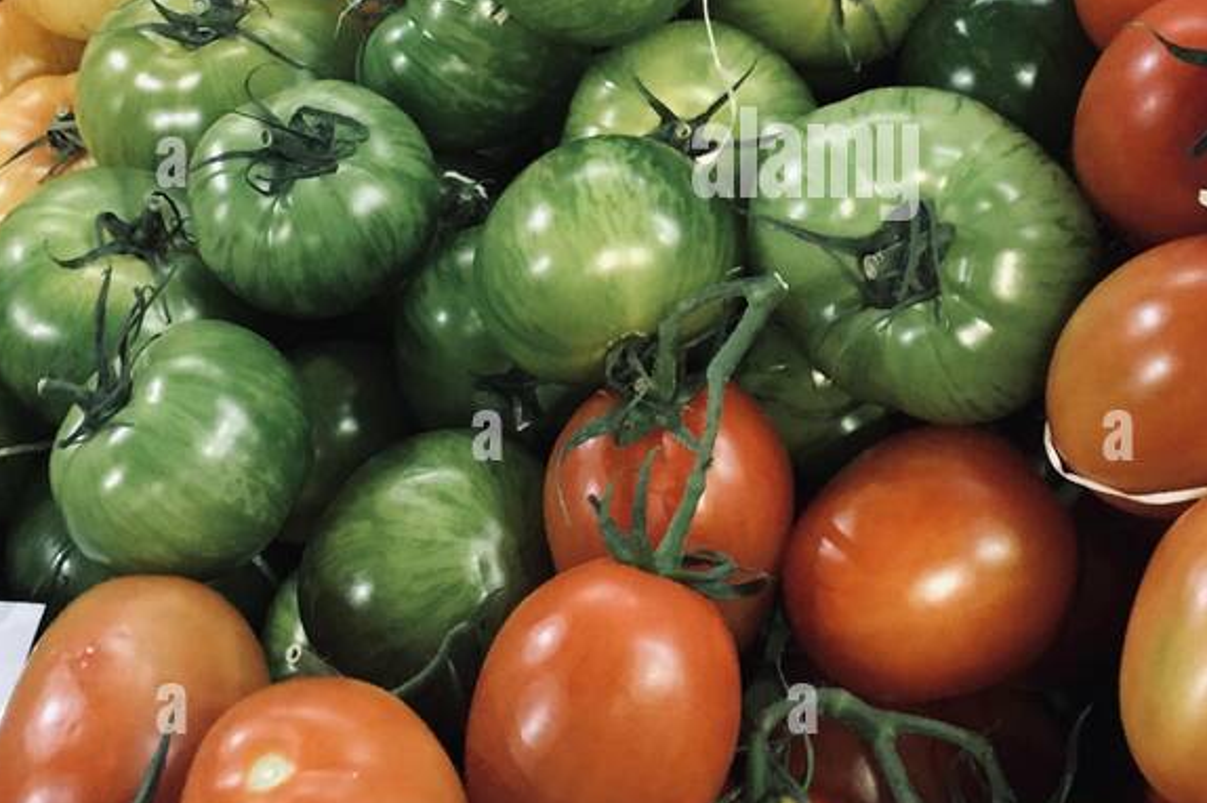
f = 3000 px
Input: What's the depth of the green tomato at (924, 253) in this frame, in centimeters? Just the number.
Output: 56.1
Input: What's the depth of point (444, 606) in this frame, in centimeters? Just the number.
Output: 56.5
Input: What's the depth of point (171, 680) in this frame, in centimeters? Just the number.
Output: 53.8
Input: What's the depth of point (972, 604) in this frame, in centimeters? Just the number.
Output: 55.4
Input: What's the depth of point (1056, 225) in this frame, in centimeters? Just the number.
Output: 57.2
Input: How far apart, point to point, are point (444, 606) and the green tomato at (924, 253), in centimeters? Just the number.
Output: 11.2
